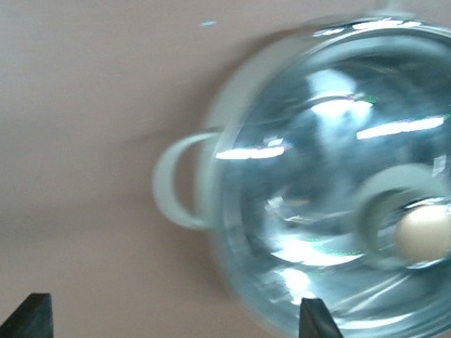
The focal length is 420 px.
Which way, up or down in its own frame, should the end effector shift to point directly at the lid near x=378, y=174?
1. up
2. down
1

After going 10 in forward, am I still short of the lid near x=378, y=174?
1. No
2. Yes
1

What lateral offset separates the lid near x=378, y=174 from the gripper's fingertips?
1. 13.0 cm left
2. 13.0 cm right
2

